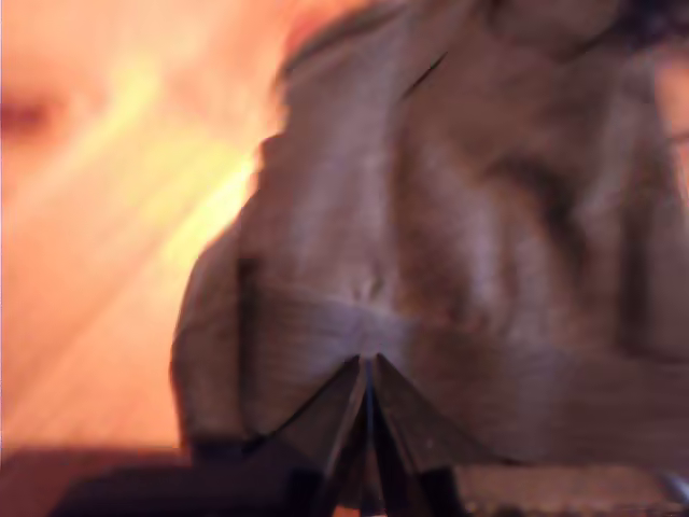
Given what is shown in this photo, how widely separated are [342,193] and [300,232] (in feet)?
0.07

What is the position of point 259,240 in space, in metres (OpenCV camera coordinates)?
(-0.033, -0.009, 0.166)

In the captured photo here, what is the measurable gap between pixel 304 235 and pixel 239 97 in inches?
2.42

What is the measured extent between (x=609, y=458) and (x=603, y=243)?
0.249 feet

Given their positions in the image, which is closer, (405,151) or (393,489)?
(393,489)

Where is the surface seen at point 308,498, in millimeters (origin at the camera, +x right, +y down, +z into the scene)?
(-6, 31, 66)

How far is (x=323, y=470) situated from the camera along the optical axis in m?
0.08

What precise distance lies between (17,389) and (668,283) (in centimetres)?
22.2

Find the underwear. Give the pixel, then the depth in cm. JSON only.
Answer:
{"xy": [452, 215], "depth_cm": 17.8}

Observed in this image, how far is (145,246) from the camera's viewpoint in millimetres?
165

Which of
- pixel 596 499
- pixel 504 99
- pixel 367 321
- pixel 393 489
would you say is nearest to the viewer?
pixel 596 499

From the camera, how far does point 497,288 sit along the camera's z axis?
0.17 metres

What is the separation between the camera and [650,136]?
0.655ft

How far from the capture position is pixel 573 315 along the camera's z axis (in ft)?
0.57

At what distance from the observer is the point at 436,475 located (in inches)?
2.45

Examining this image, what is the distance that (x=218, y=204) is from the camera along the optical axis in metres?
0.17

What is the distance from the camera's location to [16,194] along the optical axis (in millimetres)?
163

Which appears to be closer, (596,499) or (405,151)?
(596,499)
